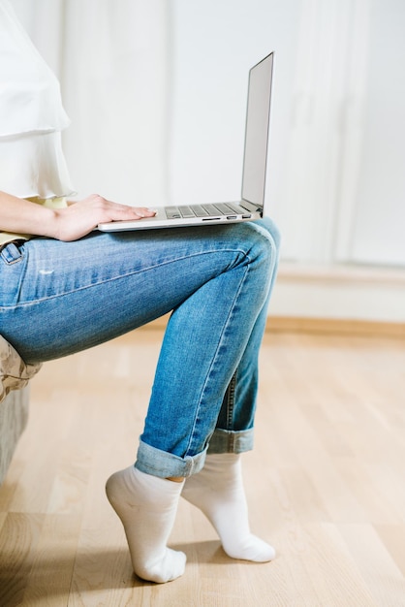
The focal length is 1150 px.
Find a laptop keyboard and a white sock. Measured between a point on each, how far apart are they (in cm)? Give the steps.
Laptop keyboard: at (203, 210), depth: about 149.1 cm
White sock: at (147, 522), depth: about 155.1 cm
Offset across the image: about 42.0 cm
Depth offset = 155.1 - 149.1 = 6.0 cm
Total distance = sqrt(offset across the image^2 + depth offset^2) = sqrt(42.0^2 + 6.0^2) = 42.4 cm
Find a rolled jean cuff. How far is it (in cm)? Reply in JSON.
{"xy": [167, 463], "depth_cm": 149.7}
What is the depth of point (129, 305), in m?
1.436
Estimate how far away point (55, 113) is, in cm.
154.1
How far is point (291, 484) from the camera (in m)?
1.991
